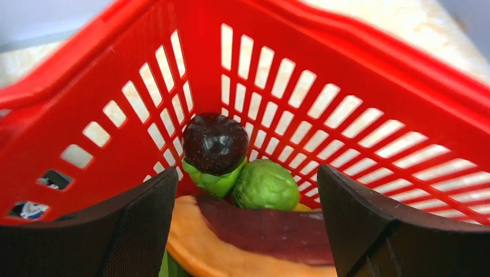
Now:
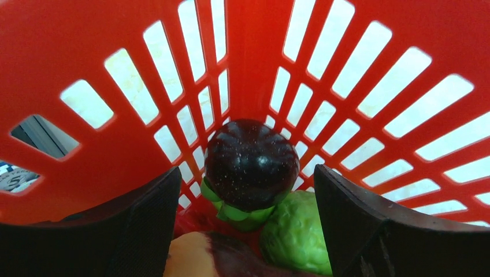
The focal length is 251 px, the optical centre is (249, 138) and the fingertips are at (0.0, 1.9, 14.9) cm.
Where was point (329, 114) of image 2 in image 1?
[259, 101]
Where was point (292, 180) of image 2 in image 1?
[244, 148]
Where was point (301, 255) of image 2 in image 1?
[260, 200]
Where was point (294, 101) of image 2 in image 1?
[236, 95]
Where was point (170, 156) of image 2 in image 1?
[158, 144]
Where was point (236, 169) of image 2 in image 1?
[205, 146]
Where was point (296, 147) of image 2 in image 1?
[245, 127]
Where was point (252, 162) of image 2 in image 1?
[214, 139]
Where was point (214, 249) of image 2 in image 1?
[199, 203]
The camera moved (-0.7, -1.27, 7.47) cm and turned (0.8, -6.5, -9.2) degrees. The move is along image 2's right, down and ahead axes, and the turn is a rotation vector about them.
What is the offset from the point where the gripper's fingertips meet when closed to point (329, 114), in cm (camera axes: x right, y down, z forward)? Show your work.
Same point in image 1: (259, 101)
Lens distortion: small
Corrected for the turn = (259, 101) rotated by (-0.8, 6.5, 9.2) degrees = (293, 109)
Shift in x = 293 - 329 = -36 px
Pixels from centre = 293 - 249 = 44 px
Depth = (focal length * move right - pixels from centre * move ahead) / shift = (251 * (-0.7) - 44 * 7.47) / (-36) = (-175.7 - 328.68) / (-36) = -504.38 / (-36) = 14.0 cm
Right of the camera = (x - centre x) * depth / focal length = (329 - 249) * 14.0 / 251 = 4.5 cm
Down from the camera = (y - centre y) * depth / focal length = (114 - 138) * 14.0 / 251 = -1.3 cm
Offset = (right, down, depth) - fingertips = (4.5, -1.3, 14.0) - (0.0, 1.9, 14.9) = (4.5, -3.2, -0.9) cm
Between the fingers? no
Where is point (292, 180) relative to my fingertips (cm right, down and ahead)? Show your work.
Same point in image 1: (244, 148)
Lens distortion: small
Corrected for the turn = (244, 148) rotated by (-0.8, 6.5, 9.2) degrees = (271, 153)
Shift in y = 153 - 180 = -27 px
Pixels from centre = 153 - 138 = 15 px
Depth = (focal length * move down - pixels from centre * move ahead) / shift = (251 * (-1.27) - 15 * 7.47) / (-27) = (-318.77 - 112.05) / (-27) = -430.82 / (-27) = 16.0 cm
Right of the camera = (x - centre x) * depth / focal length = (292 - 249) * 16.0 / 251 = 2.7 cm
Down from the camera = (y - centre y) * depth / focal length = (180 - 138) * 16.0 / 251 = 2.7 cm
Offset = (right, down, depth) - fingertips = (2.7, 2.7, 16.0) - (0.0, 1.9, 14.9) = (2.7, 0.8, 1.1) cm
Between the fingers? maybe
